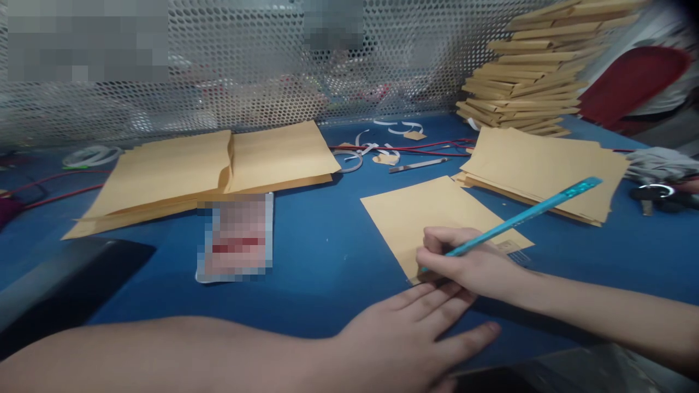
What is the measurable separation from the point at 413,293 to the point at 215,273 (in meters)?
0.248

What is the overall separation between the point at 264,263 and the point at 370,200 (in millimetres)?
187

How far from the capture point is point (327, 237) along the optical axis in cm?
25.0

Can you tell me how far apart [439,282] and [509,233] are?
5.62 inches

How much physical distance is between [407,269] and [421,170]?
22.9 cm

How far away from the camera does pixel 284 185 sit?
304 mm

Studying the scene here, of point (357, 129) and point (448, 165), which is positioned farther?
point (357, 129)

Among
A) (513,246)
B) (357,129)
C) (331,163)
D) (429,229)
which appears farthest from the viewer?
(357,129)

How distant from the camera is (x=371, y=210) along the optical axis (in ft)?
0.906

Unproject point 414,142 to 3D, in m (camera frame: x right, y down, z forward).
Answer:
(0.133, -0.160, 0.414)

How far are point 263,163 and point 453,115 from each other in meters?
0.529

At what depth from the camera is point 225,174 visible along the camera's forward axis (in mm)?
335

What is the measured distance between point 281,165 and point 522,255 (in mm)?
421

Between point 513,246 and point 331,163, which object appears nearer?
point 513,246

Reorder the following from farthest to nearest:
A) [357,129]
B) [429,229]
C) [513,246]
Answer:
[357,129] > [513,246] > [429,229]

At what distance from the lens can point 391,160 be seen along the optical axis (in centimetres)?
36.9

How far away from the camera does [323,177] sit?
32.1 cm

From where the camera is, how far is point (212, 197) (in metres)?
0.276

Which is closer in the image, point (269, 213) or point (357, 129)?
point (269, 213)

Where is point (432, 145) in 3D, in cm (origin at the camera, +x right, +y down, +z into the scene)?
(16.8, -14.6, 39.8)

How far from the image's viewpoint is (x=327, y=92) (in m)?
0.495

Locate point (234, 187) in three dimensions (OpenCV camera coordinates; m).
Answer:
(-0.219, -0.017, 0.312)

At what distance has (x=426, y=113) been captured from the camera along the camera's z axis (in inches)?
19.88
